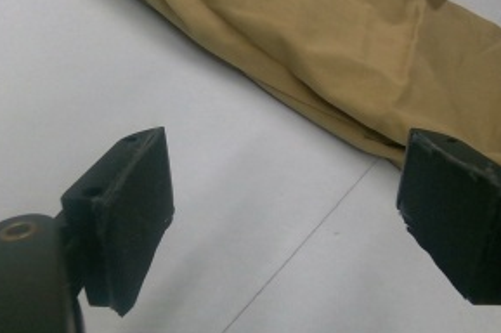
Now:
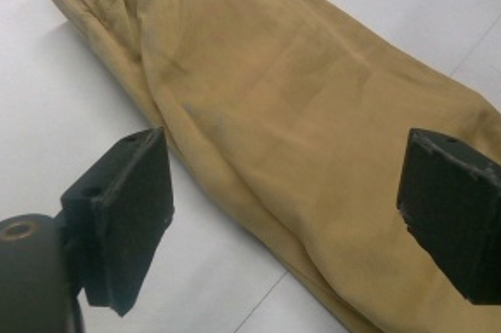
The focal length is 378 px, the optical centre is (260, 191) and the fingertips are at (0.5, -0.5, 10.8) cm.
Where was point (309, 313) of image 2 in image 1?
[313, 299]
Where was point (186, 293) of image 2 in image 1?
[186, 276]
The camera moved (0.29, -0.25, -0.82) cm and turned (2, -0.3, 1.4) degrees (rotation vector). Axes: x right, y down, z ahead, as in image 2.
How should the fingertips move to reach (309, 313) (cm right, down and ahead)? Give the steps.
Match in image 1: (313, 299)
Lens distortion: small
Without the rotation = (313, 299) rotated by (-2, 0.3, -1.4) degrees = (318, 312)
Parallax in x = 318 − 309 = 9 px, too small to triangulate
Estimated depth ≈ 16.2 cm
Right of the camera = (x − centre x) × depth / focal length = (309 − 260) × 16.2 / 378 = 2.1 cm
Down from the camera = (y − centre y) × depth / focal length = (313 − 191) × 16.2 / 378 = 5.2 cm
From the fingertips = (right, down, depth) − fingertips = (2.1, 5.2, 16.2) − (0.5, -0.5, 10.8) = (1.6, 5.7, 5.4) cm
Between the fingers? no
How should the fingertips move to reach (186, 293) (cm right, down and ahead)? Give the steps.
Match in image 1: (186, 276)
Lens distortion: small
Without the rotation = (186, 276) rotated by (-2, 0.3, -1.4) degrees = (190, 292)
Parallax in x = 190 − 186 = 4 px, too small to triangulate
Estimated depth ≈ 15.5 cm
Right of the camera = (x − centre x) × depth / focal length = (186 − 260) × 15.5 / 378 = -3.0 cm
Down from the camera = (y − centre y) × depth / focal length = (293 − 191) × 15.5 / 378 = 4.2 cm
From the fingertips = (right, down, depth) − fingertips = (-3.0, 4.2, 15.5) − (0.5, -0.5, 10.8) = (-3.5, 4.7, 4.7) cm
Between the fingers? no
